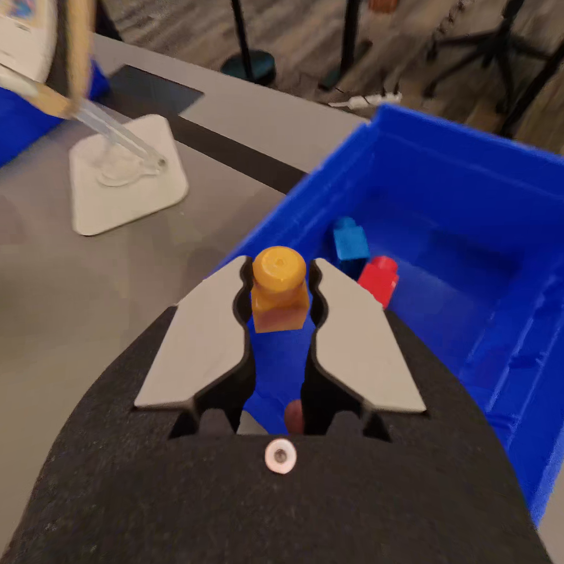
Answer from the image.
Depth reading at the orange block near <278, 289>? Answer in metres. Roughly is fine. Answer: 0.12 meters
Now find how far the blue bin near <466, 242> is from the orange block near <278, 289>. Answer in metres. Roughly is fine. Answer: 0.27 meters
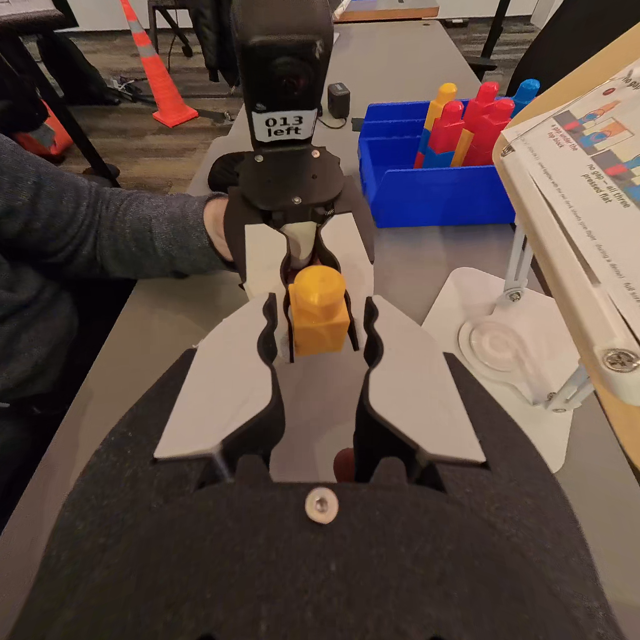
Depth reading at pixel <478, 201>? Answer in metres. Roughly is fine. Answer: 0.40 meters
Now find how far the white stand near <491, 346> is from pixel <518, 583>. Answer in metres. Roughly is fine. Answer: 0.32 meters
